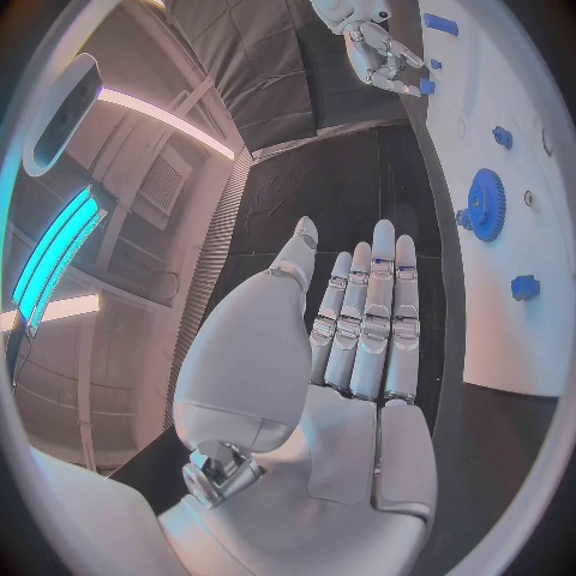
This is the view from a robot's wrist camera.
Between the spot at x=221, y=114 and the spot at x=154, y=257, the object deeper in the scene is the spot at x=221, y=114.
The scene depth at the spot at x=324, y=232 is 819 mm.
The camera's distance to the spot at x=222, y=179 is greater than its distance to the spot at x=274, y=127 by 838 mm.
The spot at x=351, y=209 has a depth from the camera of 770 mm.
The straight-line distance between the spot at x=274, y=127 and the spot at x=221, y=114 is 1721 mm.
The range from the camera to the spot at x=291, y=155 is 1158 mm.
